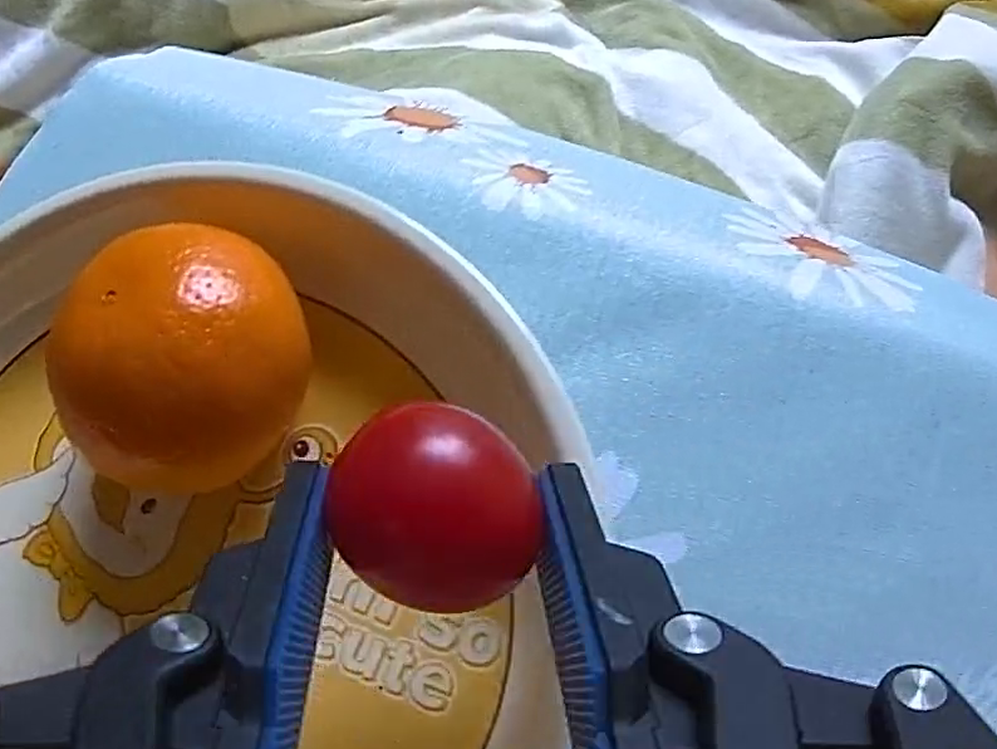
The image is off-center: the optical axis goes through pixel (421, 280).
Prompt: In the camera's frame, with x right, y down, z forward, what is the (x, y, z) position of the mandarin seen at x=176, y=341 in inches?
Response: (-1.9, 0.4, 5.5)

